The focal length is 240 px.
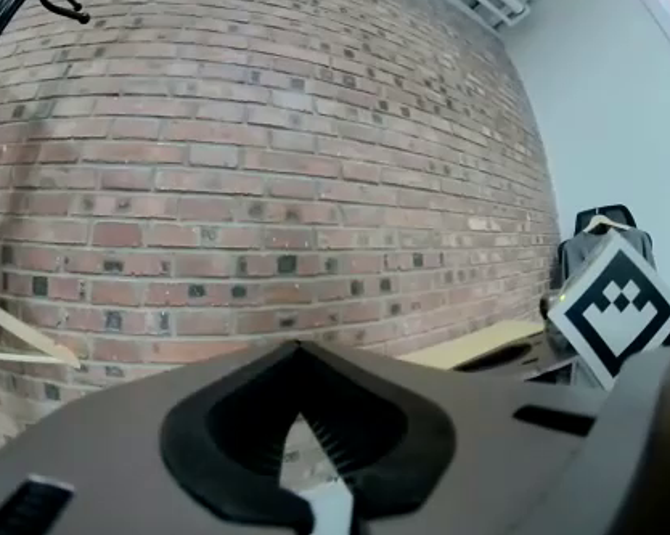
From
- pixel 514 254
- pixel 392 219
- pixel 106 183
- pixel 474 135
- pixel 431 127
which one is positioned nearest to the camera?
pixel 106 183

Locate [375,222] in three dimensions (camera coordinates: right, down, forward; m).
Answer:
(0.105, -0.114, 0.619)

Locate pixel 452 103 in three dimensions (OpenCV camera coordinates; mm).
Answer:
(491, -623, 798)

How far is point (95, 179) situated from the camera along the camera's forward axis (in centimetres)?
32.4

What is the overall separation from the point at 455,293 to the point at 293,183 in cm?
60.3

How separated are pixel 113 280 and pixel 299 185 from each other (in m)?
0.447

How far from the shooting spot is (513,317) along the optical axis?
948 mm

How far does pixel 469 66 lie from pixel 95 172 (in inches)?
60.91

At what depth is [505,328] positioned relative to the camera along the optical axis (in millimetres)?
759

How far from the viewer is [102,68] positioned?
286mm

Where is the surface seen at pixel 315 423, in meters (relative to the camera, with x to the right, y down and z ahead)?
(-0.007, 0.070, 0.102)

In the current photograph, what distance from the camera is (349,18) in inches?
23.32

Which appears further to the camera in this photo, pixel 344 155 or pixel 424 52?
pixel 424 52

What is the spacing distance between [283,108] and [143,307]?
55.2 centimetres

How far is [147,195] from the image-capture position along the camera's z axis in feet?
1.243

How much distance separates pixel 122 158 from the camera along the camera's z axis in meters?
0.347

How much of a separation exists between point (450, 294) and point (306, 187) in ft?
1.813

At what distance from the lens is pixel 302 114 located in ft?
1.718

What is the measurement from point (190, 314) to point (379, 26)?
1.131 meters

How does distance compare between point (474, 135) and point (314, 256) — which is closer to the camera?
point (314, 256)

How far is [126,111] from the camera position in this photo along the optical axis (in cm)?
33.6

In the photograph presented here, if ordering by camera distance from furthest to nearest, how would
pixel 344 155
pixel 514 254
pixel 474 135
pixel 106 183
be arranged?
pixel 514 254 > pixel 474 135 > pixel 344 155 > pixel 106 183

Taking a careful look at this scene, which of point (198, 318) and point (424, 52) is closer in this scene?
point (198, 318)
